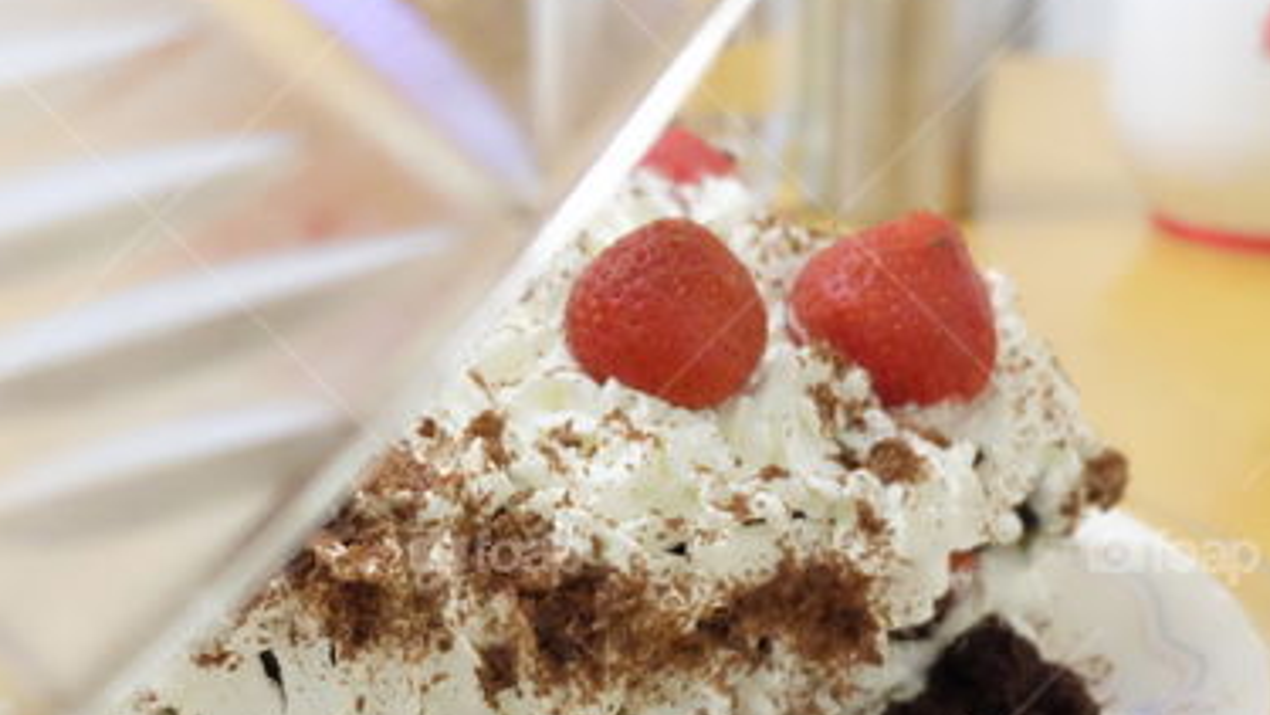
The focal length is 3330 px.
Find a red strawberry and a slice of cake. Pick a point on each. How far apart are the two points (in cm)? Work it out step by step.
Red strawberry: pixel (902, 310), depth: about 58.4 cm
Slice of cake: pixel (651, 574), depth: about 54.5 cm
Offset in the image plane: about 6.5 cm
Depth offset = 58.4 - 54.5 = 3.9 cm
Total distance = sqrt(offset in the image plane^2 + depth offset^2) = sqrt(6.5^2 + 3.9^2) = 7.6 cm
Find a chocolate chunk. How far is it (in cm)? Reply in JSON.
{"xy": [990, 706], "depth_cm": 56.8}
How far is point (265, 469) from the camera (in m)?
0.35
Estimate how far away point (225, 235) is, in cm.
34.1
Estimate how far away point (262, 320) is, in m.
0.34
